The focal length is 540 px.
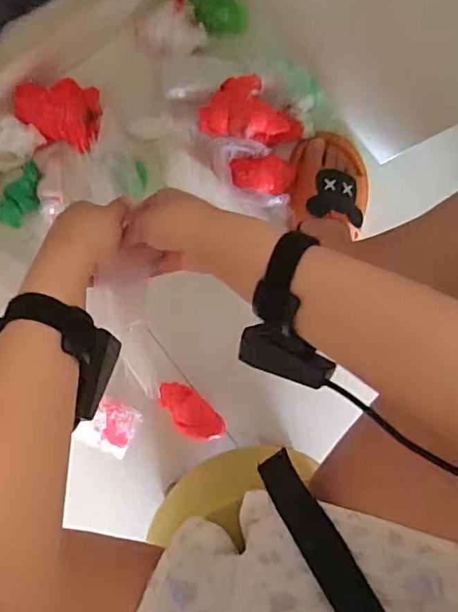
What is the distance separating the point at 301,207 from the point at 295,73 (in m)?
0.17

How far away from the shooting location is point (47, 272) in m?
0.37

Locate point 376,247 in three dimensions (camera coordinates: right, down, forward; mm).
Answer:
(161, -64, 586)

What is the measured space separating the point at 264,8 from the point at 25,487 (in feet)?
2.24

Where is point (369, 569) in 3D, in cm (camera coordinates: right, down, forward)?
(9.9, 18.5, 39.0)

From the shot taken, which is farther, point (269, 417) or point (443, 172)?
point (269, 417)

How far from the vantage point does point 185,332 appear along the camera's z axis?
754 millimetres

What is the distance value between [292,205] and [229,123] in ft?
0.47

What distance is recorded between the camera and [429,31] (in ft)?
2.04

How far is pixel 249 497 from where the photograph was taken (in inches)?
19.74

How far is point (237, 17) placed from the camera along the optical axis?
0.71 metres

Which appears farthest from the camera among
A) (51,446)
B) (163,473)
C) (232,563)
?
(163,473)

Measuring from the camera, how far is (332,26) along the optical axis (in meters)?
0.69

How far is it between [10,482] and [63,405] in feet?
0.21

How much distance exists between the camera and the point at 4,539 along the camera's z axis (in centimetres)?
27.7

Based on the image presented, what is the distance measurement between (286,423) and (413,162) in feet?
1.35

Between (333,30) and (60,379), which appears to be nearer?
(60,379)

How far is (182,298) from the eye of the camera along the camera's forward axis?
0.74 meters

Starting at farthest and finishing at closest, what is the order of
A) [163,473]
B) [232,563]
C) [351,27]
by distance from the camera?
1. [163,473]
2. [351,27]
3. [232,563]

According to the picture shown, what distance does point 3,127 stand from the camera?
2.146 ft

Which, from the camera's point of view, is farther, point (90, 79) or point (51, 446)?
point (90, 79)

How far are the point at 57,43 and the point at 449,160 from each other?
53.3cm

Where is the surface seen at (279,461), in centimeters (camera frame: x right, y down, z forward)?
(4.6, 14.2, 50.3)
